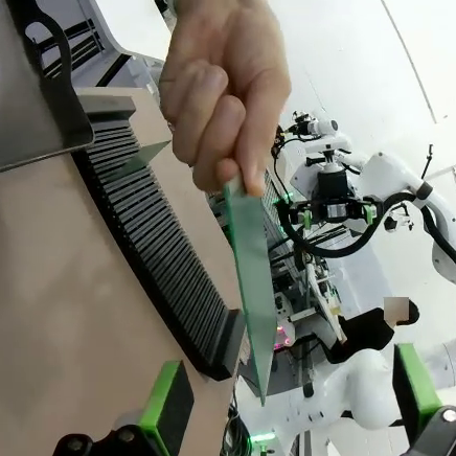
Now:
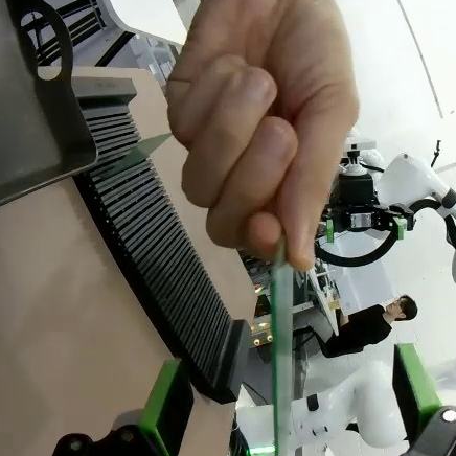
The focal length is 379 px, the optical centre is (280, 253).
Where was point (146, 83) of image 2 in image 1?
[145, 100]
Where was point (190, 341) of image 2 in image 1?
[188, 323]
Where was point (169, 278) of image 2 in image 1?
[169, 268]
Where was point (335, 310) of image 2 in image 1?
[337, 316]
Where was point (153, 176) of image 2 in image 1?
[152, 181]
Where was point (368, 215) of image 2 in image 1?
[343, 206]
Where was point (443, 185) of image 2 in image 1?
[418, 179]
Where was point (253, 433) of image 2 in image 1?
[253, 421]
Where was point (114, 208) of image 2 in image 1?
[119, 206]
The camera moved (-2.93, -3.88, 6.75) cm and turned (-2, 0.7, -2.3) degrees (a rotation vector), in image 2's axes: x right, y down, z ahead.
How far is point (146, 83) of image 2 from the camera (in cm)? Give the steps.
In image 1: (145, 100)
Lens distortion: too large to triangulate
Depth ≈ 67.0 cm
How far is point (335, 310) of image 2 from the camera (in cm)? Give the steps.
In image 1: (337, 316)
Lens distortion: small
Corrected for the turn = (337, 316) rotated by (2, -0.7, 2.3) degrees = (330, 305)
Parallax in x = 330 - 335 = -5 px, too small to triangulate
Depth ≈ 285.0 cm
